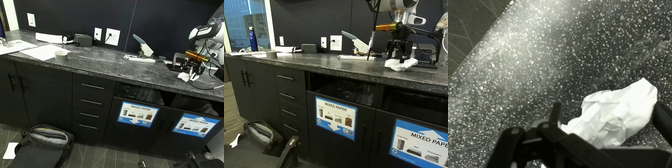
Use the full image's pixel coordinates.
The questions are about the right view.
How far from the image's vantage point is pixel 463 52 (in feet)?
3.493

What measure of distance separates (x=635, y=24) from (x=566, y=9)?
0.074 metres

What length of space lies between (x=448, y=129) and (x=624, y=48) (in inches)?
8.98

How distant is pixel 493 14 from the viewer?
0.989 meters

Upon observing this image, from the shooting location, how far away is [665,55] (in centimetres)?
18.3

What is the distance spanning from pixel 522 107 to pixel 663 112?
0.150 meters

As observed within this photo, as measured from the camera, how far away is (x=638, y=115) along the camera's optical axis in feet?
0.499

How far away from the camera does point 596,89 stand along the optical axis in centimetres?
19.8

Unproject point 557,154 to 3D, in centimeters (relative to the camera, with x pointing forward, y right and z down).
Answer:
(9.6, -0.2, 4.0)

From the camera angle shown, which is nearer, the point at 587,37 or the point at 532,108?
the point at 587,37

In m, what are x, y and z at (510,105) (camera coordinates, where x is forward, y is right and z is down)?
(0.208, -0.058, 0.026)

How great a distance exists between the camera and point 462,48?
3.466 feet

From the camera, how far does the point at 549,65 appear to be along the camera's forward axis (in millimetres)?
192

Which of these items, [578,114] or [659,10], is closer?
[659,10]

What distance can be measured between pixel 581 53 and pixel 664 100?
118 millimetres

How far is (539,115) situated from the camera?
21.1cm
